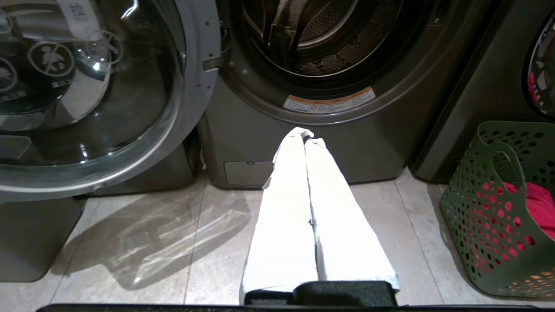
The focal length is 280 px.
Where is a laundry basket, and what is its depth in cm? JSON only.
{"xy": [505, 248], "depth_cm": 61.1}
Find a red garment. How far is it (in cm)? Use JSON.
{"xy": [540, 204], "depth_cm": 67.2}
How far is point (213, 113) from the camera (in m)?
0.71
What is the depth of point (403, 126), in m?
0.80
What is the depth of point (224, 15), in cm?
57.8
